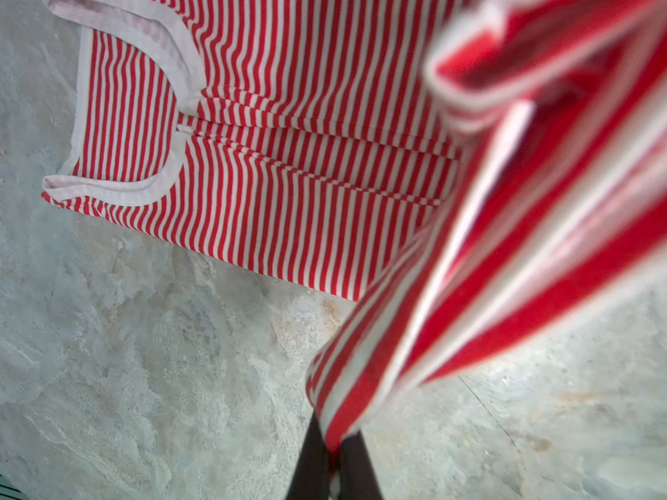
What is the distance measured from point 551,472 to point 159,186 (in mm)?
387

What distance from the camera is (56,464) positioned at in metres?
0.346

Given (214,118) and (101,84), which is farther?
(101,84)

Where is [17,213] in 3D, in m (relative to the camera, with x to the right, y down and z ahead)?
(-0.350, -0.037, 0.305)

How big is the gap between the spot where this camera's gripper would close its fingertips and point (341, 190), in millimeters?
154

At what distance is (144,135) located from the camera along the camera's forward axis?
0.835 feet

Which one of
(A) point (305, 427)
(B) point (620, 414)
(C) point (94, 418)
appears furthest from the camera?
(C) point (94, 418)

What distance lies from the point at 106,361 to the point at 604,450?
45.3 cm

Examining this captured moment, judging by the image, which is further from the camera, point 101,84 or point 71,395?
point 71,395

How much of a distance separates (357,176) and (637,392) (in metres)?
0.235

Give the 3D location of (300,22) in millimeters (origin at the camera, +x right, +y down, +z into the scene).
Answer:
(-24, -157, 210)

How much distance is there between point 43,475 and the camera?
35.5cm

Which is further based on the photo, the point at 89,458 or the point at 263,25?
the point at 89,458

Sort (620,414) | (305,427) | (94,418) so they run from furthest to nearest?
(94,418)
(305,427)
(620,414)

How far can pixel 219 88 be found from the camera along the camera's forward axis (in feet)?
0.740

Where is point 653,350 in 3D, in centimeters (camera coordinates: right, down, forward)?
(20.8, 6.1, 18.4)

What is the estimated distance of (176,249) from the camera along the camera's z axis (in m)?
0.261

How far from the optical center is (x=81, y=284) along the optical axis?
0.970 ft

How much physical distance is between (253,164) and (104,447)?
14.12 inches

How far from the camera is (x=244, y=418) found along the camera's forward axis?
0.267 m

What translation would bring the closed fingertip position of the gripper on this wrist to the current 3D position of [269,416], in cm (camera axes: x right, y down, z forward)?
(-5.8, 9.4, 16.7)

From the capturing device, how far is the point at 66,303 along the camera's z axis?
0.998 ft

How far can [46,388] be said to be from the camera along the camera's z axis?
332 mm

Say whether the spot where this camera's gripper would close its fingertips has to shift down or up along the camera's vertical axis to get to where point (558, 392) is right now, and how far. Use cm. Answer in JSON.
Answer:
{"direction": "down", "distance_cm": 4.2}

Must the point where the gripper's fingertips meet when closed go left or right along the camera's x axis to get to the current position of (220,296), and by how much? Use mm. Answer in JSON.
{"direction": "left", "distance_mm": 102}

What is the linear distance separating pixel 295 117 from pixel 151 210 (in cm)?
15.9

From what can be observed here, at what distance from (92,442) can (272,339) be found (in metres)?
0.282
